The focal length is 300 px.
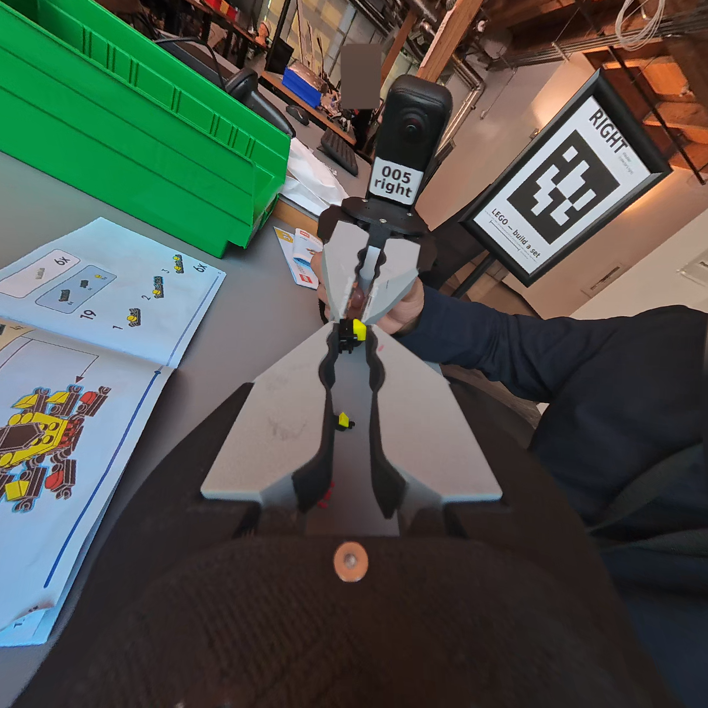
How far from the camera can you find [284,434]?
7.8 centimetres

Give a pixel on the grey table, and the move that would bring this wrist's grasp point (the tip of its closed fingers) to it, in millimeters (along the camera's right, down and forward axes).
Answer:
(245, 306), offset (-100, -29, 122)

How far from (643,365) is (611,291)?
9.980 ft

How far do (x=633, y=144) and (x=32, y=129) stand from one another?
867 millimetres

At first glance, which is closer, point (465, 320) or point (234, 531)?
point (234, 531)

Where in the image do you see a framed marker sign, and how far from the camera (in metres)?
(567, 184), 0.607 metres

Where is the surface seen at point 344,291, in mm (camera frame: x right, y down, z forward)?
(-5, -34, 159)

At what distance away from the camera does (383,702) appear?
0.121ft

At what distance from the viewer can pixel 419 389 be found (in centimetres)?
9.2

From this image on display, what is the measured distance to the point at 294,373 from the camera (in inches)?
3.90

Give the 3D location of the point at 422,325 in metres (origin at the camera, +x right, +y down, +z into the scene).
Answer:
(0.087, -0.037, 0.375)

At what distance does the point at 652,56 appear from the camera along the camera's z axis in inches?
137.05

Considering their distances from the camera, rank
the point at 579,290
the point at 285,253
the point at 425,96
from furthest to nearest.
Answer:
1. the point at 579,290
2. the point at 285,253
3. the point at 425,96

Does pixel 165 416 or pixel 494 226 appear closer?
pixel 165 416

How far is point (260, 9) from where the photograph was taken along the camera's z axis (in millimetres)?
4769

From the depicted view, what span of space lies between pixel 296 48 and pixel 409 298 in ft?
19.528

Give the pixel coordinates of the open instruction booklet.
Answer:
[96, 344]

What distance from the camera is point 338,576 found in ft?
0.160

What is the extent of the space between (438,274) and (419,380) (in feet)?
3.900

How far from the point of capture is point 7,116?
0.728 feet
